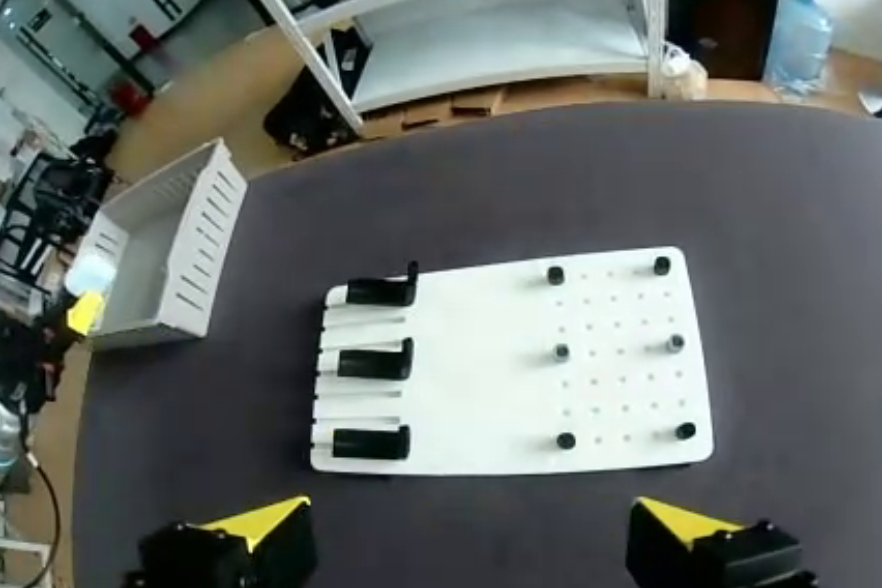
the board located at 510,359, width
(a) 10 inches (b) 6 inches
b
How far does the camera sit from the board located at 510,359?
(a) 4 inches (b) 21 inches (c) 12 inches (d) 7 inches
c
